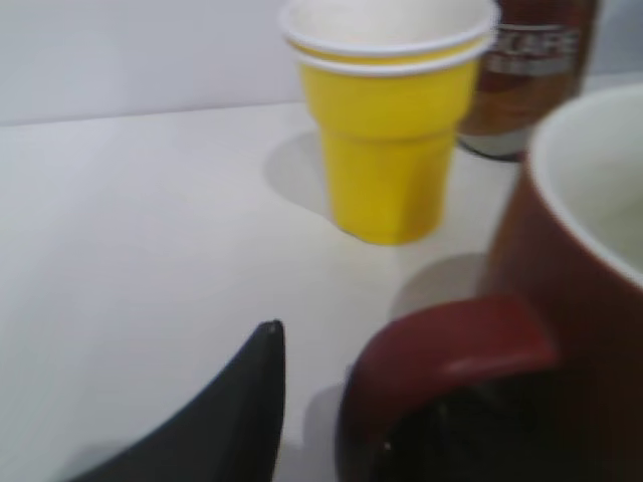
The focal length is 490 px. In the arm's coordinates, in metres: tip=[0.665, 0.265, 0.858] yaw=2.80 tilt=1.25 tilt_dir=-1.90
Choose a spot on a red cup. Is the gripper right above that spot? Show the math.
Red cup: at (573, 302)
Spot straight below the gripper: (333, 425)
Error right in the picture ≈ 0.040 m
Error up in the picture ≈ -0.020 m (measured in the arm's xy plane; from this camera angle, the point appears above the landing spot)
Picture right, in the arm's axes = (cos(yaw), sin(yaw)) = (cos(2.80), sin(2.80)) = (-0.942, 0.335)
Picture up, in the arm's axes = (-sin(yaw), cos(yaw)) = (-0.335, -0.942)
Move = error right × picture right + error up × picture up = 0.040 × (-0.942, 0.335) + (-0.020) × (-0.335, -0.942) = (-0.031, 0.032) m
New position = tip + move = (0.665, 0.265) + (-0.031, 0.032) = (0.634, 0.297) m
Distance to move = √((-0.031)² + 0.032²) = 0.045 m
Lined up (within 0.02 m)? 0.045 ≥ 0.02, so no
